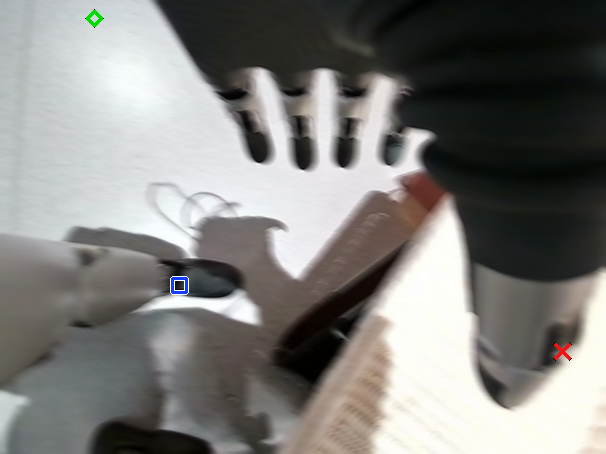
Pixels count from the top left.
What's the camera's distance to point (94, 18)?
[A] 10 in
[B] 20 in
B
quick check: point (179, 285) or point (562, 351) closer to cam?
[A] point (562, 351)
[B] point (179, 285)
A
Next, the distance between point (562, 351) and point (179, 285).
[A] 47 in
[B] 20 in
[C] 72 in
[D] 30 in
B
